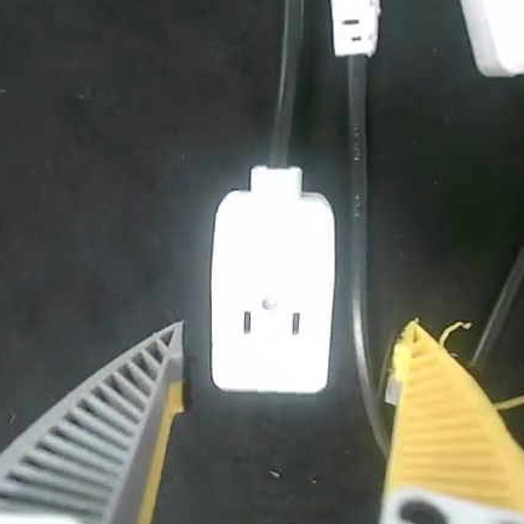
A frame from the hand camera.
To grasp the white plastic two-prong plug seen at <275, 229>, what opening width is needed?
0.03 meters
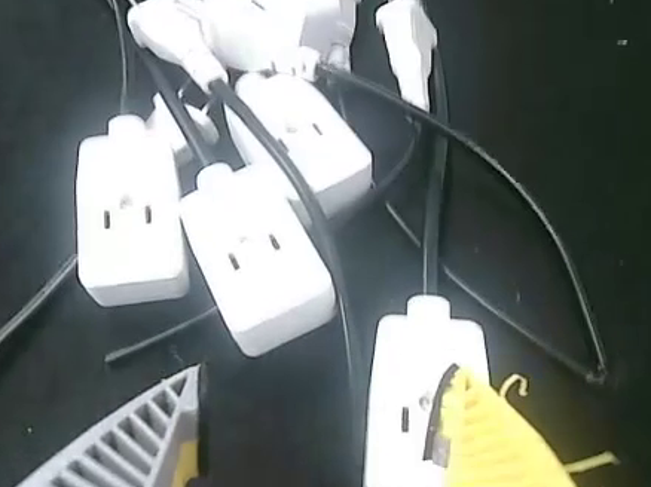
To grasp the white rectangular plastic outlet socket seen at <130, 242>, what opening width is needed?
0.03 meters
